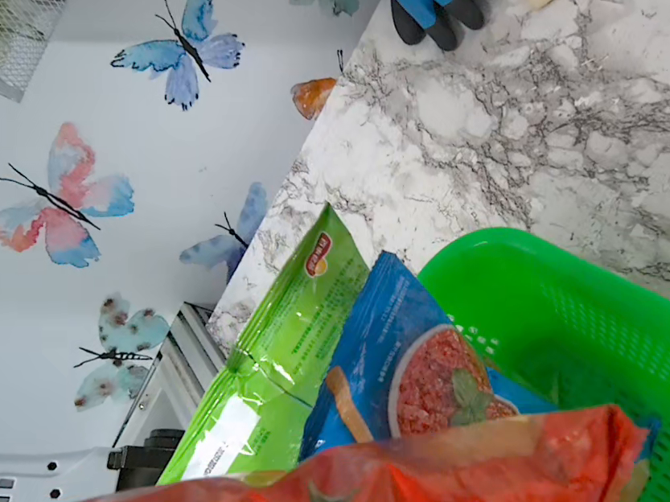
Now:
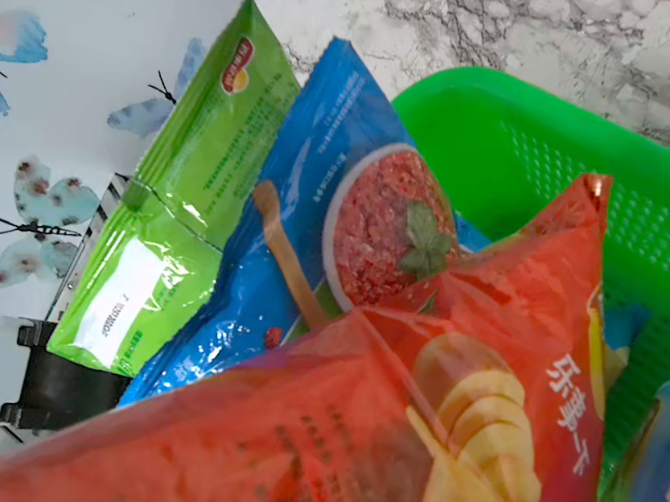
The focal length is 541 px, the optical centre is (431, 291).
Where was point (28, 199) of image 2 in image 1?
[109, 330]
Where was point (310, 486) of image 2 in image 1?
moved
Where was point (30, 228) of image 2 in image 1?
[110, 355]
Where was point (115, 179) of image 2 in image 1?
[184, 308]
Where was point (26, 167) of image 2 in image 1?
[110, 303]
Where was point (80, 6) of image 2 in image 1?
[162, 166]
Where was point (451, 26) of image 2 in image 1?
[481, 173]
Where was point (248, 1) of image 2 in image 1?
[326, 206]
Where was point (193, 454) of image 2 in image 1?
moved
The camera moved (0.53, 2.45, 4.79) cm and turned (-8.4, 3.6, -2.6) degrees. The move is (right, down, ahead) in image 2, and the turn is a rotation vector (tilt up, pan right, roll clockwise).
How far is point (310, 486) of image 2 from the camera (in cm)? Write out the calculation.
Match in image 1: it moved, so can't triangulate
Depth ≈ 9.8 cm
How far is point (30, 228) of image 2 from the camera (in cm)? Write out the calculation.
Match in image 1: (110, 355)
Lens distortion: small
Corrected for the turn = (110, 355) rotated by (8.4, -3.6, 2.6) degrees = (63, 260)
Disparity in x = 63 - 30 = 33 px
Pixels from centre = 63 - 431 = -368 px
Depth = (focal length * move right - pixels from centre * move ahead) / disparity = (541 * 0.53 - (-368) * 4.79) / 33 = (286.73 - (-1762.72)) / 33 = 2049.45 / 33 = 62.1 cm
